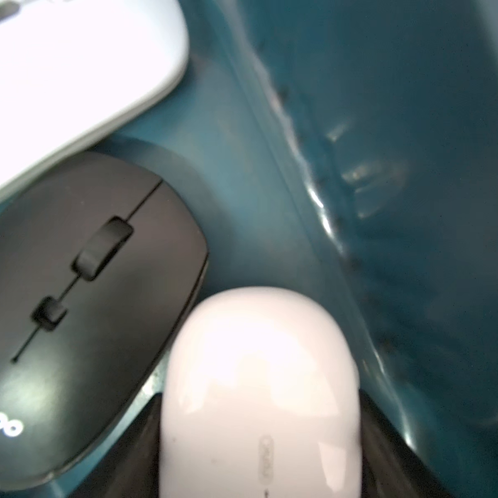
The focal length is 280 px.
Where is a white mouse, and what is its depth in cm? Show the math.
Position in the image: (261, 408)
Opposite edges: (164, 392), (357, 392)
Size in pixels = 357 - 164 = 193 px
True size ≈ 5.3 cm
Distance = focal length × true size / size in pixels = 280 × 5.3 / 193 = 7.7 cm
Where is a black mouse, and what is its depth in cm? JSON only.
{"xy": [48, 324], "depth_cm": 7.3}
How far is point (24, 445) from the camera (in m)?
0.071
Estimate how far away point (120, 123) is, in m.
0.083
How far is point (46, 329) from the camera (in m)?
0.073
